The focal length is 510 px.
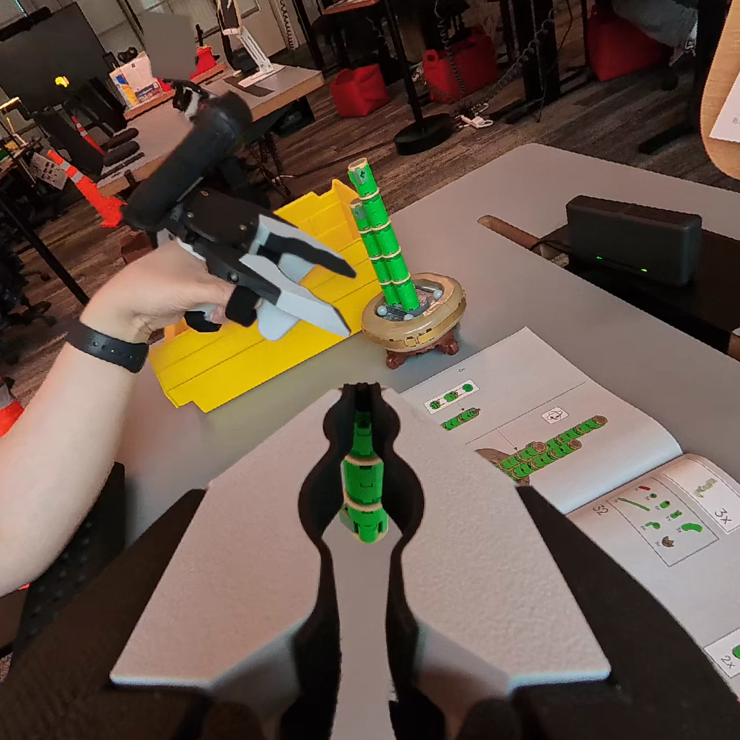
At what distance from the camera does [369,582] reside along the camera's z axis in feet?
1.111

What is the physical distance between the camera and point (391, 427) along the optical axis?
114 millimetres

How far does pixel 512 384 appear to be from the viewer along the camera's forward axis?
0.440 metres

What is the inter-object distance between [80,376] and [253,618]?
0.441 m

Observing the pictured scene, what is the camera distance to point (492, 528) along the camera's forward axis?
0.274ft

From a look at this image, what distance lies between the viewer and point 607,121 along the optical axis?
262.9 cm

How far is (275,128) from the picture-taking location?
1.894 m

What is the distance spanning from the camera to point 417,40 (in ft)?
14.127

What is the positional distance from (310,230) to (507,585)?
2.262 ft

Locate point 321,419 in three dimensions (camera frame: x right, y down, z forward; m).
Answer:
(-0.011, 0.012, 0.115)

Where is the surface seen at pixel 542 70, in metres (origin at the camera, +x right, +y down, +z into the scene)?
(0.933, -1.580, 3.013)

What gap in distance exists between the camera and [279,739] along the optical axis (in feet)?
0.902

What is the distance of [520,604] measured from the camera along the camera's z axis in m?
0.069

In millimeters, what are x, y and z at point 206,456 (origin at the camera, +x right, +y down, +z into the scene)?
(-170, 94, 522)

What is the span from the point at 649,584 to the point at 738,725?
258 mm
